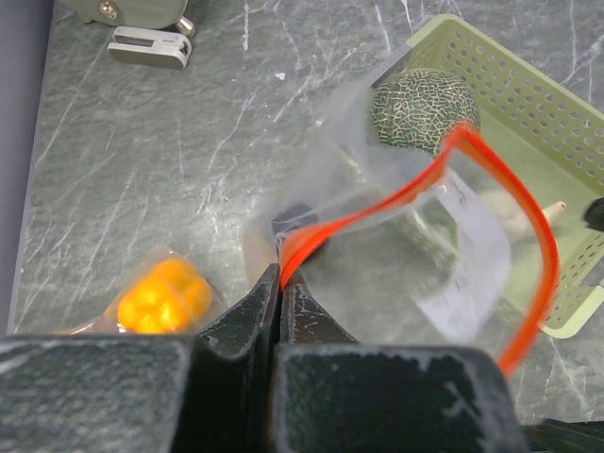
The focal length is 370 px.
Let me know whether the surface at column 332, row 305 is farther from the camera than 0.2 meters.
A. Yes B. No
A
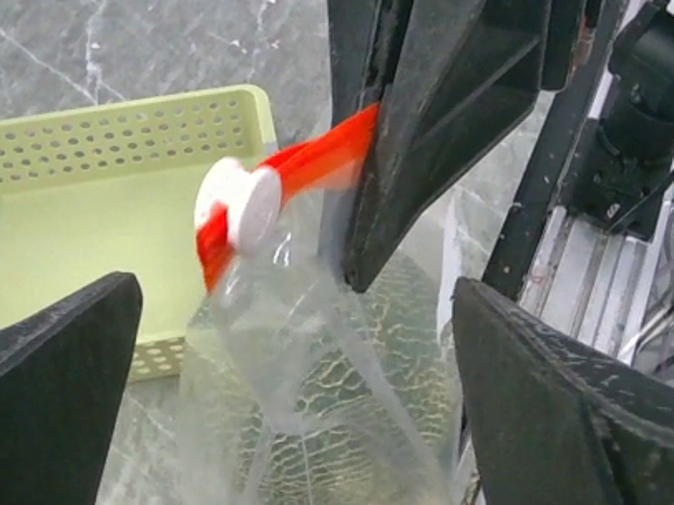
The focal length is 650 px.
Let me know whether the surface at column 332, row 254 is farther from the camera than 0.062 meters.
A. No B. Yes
B
